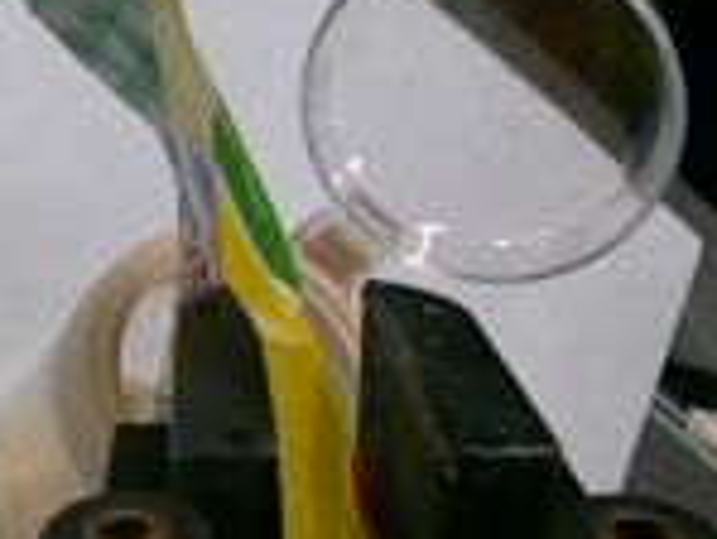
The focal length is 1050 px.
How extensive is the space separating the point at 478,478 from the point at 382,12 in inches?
6.51

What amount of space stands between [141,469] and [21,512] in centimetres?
19.8

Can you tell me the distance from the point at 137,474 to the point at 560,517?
3.7 cm

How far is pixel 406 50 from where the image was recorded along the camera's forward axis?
0.23 metres

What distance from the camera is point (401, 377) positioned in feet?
0.30

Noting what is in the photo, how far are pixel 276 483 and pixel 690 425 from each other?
1.55m

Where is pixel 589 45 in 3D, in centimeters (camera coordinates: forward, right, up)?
(22.1, 4.5, 4.4)

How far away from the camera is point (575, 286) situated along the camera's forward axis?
0.46 m

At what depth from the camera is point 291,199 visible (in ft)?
1.29

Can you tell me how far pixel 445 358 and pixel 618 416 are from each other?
357 millimetres

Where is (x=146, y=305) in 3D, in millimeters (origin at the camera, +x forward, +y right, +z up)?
(232, -48, -8)

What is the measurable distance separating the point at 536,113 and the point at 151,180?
167 mm

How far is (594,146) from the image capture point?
232mm

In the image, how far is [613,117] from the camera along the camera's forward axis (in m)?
0.23

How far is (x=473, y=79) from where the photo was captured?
23.7cm

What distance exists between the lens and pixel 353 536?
0.09 metres

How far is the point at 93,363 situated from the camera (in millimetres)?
215

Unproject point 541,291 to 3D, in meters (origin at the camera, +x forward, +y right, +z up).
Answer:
(0.442, 0.073, -0.010)
